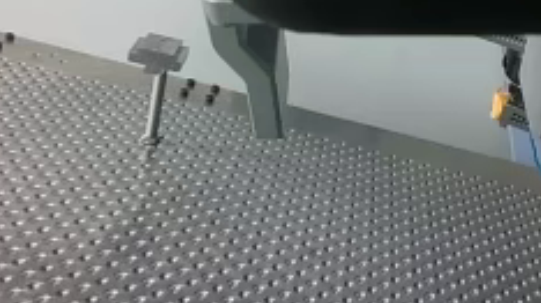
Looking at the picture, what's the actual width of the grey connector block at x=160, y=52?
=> Roughly 0.045 metres.
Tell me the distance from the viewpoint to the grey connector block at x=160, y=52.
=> Roughly 0.613 metres.
